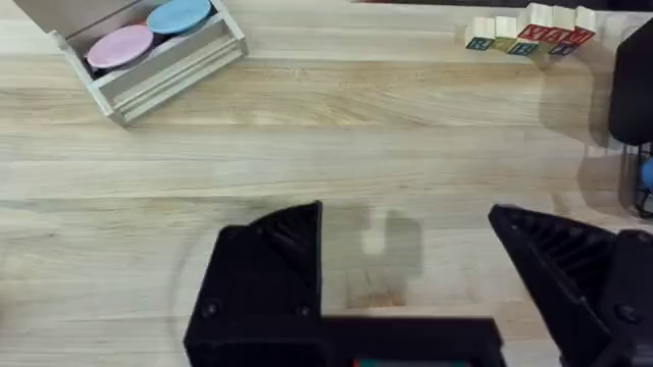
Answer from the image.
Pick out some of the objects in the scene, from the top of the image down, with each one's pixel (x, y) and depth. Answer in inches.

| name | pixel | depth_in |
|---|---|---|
| wooden letter block | [563, 19] | 18.6 |
| wooden letter block | [535, 20] | 18.4 |
| wooden letter block | [586, 27] | 18.6 |
| wooden letter block | [506, 31] | 19.5 |
| wooden letter block | [480, 34] | 19.4 |
| pink round lid | [122, 46] | 17.3 |
| wooden letter block | [522, 47] | 20.0 |
| wooden letter block | [563, 49] | 20.4 |
| white wooden box | [122, 95] | 17.8 |
| blue ball | [647, 169] | 18.9 |
| black wire basket | [643, 199] | 19.5 |

